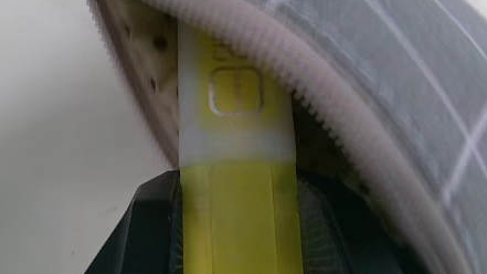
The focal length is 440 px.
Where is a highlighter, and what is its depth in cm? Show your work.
Pixel: (240, 249)
Endpoints: (180, 182), (296, 179)
Size in the image = √((296 - 180)² + (182 - 179)²) = 116 px
Physical size ≈ 2.3 cm
Depth = focal length × physical size / size in the image = 440 × 2.3 / 116 = 8.7 cm
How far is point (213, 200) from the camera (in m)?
0.087
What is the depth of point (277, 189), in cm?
8.7
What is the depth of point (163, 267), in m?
0.065
